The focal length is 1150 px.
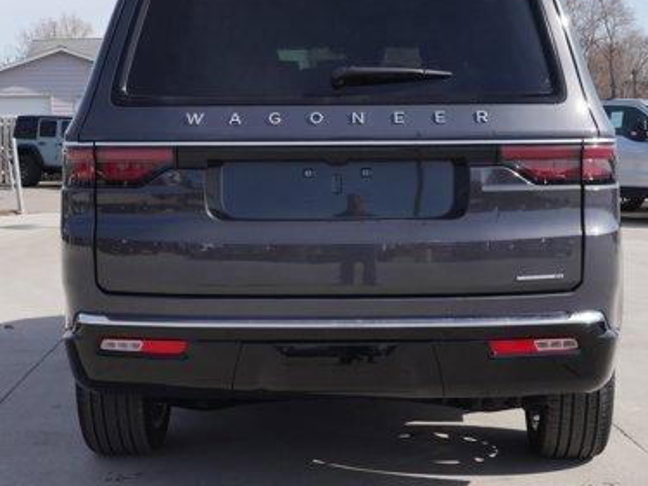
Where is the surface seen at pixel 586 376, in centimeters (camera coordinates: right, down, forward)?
(94, 48, 410)

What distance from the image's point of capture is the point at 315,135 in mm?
3947

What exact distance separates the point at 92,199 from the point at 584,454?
2403 mm

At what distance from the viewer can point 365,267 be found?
12.9 feet

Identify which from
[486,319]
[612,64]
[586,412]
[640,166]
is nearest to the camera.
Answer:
[486,319]

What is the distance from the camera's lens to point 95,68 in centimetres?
419

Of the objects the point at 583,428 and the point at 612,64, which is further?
the point at 612,64

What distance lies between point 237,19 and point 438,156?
90cm

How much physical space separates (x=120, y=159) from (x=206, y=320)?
64 cm

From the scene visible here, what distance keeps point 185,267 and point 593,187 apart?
1.46m

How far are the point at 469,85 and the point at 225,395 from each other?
1.41 m

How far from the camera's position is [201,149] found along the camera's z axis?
13.1 feet

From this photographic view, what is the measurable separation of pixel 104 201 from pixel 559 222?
5.23 ft

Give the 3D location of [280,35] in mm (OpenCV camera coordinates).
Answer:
(-157, -753, 4151)

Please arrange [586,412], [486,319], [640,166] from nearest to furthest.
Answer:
[486,319] → [586,412] → [640,166]

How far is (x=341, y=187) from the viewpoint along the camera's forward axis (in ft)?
13.1

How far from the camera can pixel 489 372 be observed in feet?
13.2

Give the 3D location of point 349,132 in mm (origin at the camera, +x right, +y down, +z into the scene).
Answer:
(89, -381, 3947)

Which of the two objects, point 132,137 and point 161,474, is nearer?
point 132,137

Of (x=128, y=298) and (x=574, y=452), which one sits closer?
(x=128, y=298)

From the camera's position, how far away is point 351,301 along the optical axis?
3950 mm

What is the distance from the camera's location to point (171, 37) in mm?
4163

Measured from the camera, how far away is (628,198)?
61.0 feet
